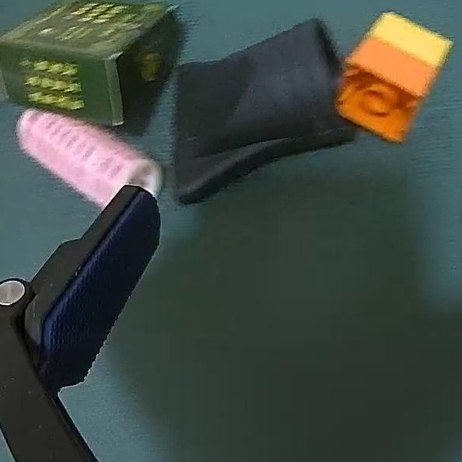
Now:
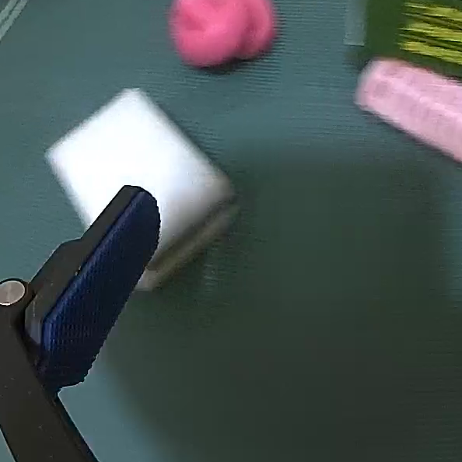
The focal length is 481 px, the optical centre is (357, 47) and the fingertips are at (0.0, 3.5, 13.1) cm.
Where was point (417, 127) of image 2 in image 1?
[54, 166]
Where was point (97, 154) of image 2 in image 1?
out of view
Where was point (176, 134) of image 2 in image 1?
out of view
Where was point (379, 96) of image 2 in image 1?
[28, 140]
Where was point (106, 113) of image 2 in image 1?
out of view
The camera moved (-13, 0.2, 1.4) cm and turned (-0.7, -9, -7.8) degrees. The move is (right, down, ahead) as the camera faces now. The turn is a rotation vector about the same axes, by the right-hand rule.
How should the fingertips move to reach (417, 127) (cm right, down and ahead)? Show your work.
Same point in image 1: (54, 166)
Lens distortion: too large to triangulate
Depth by eye ≈ 17.8 cm
Right of the camera = (x - centre x) · depth / focal length = (417 - 357) · 17.8 / 481 = 2.2 cm
Down from the camera = (y - centre y) · depth / focal length = (127 - 47) · 17.8 / 481 = 3.0 cm
Offset = (right, down, depth) - fingertips = (2.2, 3.0, 17.8) - (0.0, 3.5, 13.1) = (2.2, -0.5, 4.7) cm
If I closed now, would that point be between the fingertips? no
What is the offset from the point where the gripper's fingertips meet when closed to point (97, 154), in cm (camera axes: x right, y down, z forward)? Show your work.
Same point in image 1: out of view, so can't triangulate
Depth by eye ≈ 14.7 cm
Right of the camera ≈ -9.1 cm
Down from the camera ≈ 3.7 cm
Offset = (right, down, depth) - fingertips = (-9.1, 3.7, 14.7) - (0.0, 3.5, 13.1) = (-9.1, 0.2, 1.6) cm
If I closed now, would that point be between the fingertips? no
